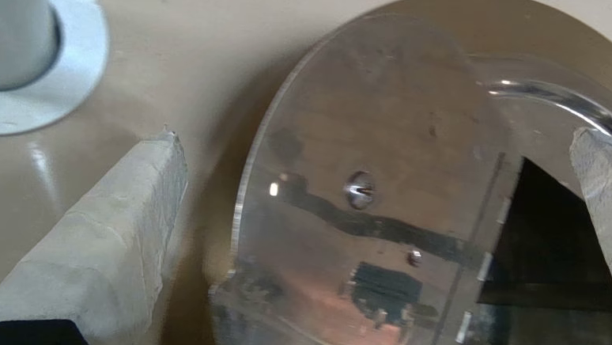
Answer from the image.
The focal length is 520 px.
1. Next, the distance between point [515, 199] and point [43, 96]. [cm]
17.7 centimetres
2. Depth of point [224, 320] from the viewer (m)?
0.120 metres
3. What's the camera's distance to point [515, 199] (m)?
0.211 metres
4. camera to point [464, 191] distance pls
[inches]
7.4 inches
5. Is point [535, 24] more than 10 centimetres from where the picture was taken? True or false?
True
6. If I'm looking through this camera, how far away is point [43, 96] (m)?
0.156 metres
